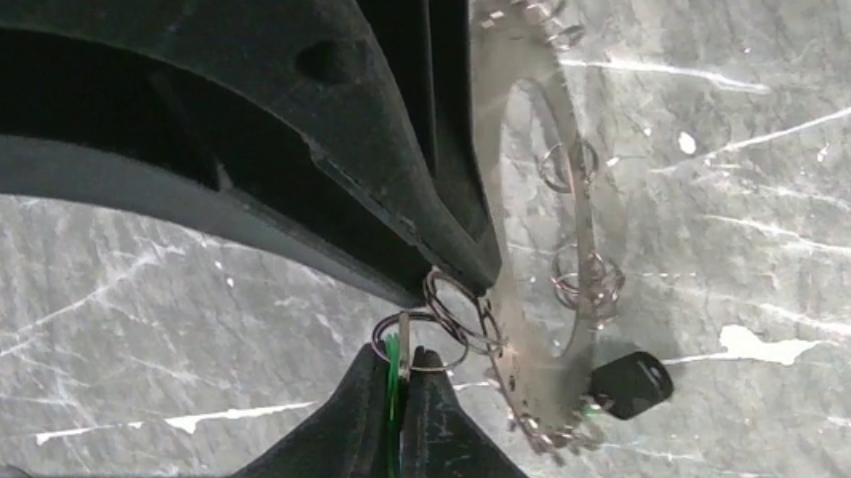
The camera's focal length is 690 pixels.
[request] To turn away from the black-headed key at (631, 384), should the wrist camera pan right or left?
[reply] Left
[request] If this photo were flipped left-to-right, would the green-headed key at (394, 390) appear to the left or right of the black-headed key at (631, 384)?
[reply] Right
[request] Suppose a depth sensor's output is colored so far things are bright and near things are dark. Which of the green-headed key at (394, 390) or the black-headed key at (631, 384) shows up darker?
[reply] The green-headed key
